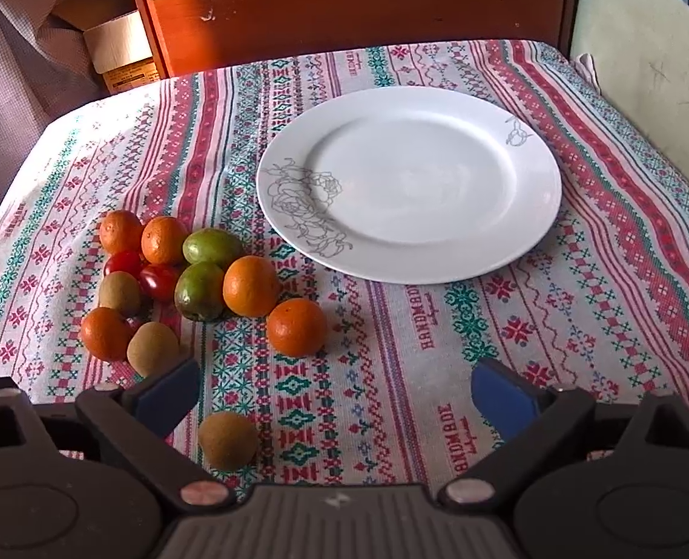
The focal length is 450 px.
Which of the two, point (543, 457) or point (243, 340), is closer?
point (543, 457)

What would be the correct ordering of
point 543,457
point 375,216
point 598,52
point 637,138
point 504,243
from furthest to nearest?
point 598,52 → point 637,138 → point 375,216 → point 504,243 → point 543,457

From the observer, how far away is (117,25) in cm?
47.6

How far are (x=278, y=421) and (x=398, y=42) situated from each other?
38.2 centimetres

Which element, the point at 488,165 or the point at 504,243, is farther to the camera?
the point at 488,165

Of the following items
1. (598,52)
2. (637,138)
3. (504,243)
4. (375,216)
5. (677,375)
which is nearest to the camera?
(677,375)

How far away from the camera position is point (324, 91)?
15.02 inches

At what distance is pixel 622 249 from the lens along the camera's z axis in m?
0.247

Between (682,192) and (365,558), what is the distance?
335 millimetres

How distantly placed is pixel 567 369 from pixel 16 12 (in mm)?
674

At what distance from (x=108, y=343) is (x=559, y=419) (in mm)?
218

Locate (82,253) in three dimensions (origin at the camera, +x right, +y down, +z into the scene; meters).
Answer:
(-0.184, -0.017, 0.280)

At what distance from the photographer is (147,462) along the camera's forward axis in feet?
0.208

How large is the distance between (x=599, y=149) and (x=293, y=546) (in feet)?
1.154

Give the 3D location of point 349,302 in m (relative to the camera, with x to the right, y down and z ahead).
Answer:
(0.003, 0.012, 0.242)

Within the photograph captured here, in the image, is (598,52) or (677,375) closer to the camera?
(677,375)

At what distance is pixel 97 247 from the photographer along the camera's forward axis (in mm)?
285

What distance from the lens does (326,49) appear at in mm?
416

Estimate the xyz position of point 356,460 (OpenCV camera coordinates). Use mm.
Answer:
(6, 80, 188)

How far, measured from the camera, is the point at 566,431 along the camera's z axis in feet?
0.234

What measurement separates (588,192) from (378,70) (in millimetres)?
231

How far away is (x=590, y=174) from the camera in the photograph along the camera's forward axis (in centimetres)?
28.8

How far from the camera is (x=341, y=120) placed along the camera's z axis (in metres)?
0.339
